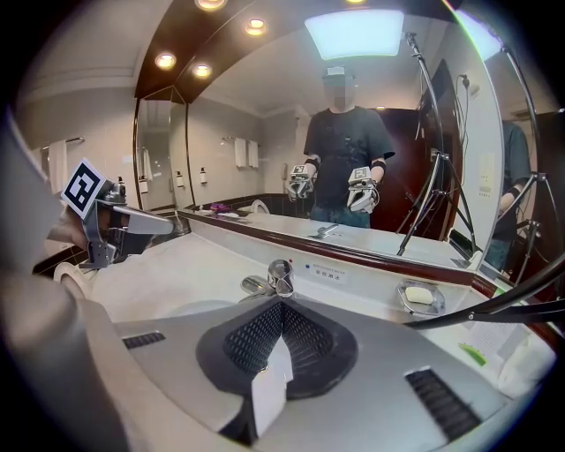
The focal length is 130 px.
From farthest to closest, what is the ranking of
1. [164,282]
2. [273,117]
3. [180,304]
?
[273,117] > [164,282] > [180,304]

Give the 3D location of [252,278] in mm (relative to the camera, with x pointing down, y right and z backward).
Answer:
(152, -98, -388)

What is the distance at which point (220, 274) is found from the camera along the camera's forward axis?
0.406m

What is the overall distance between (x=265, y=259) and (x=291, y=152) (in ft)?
5.795

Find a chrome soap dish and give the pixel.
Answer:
(419,297)

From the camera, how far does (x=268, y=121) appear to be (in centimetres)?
170.9

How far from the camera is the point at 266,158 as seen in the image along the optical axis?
1918 mm

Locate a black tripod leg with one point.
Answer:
(495, 308)

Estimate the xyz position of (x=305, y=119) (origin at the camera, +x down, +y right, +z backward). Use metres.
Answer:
(-1.519, 0.304, -1.535)

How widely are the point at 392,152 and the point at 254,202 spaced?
5.067 feet

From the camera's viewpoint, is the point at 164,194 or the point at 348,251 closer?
the point at 348,251

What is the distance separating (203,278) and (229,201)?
55.92 inches

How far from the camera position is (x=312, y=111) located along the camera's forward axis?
151.4 cm

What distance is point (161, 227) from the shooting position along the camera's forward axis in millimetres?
169

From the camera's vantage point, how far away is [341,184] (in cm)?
75.3

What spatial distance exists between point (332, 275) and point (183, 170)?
61.28 inches

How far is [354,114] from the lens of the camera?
572 mm

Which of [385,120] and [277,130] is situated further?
[277,130]

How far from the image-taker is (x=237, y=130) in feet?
4.827
